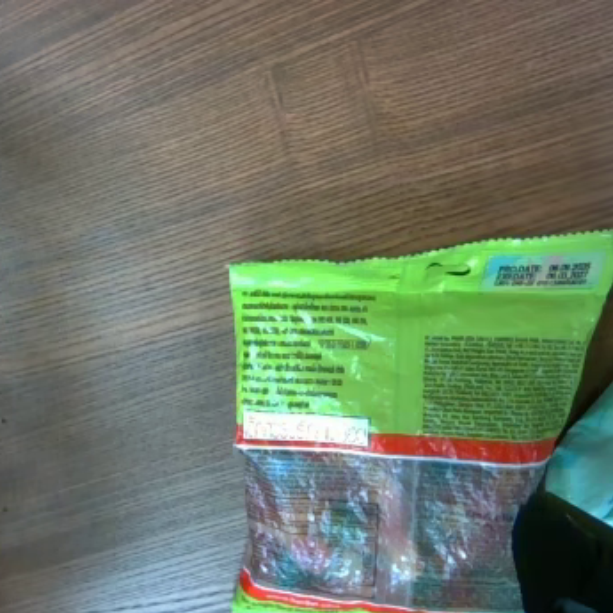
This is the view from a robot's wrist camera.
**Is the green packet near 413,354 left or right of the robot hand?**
right

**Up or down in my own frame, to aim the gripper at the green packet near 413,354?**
down

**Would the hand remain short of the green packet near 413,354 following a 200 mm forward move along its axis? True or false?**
false

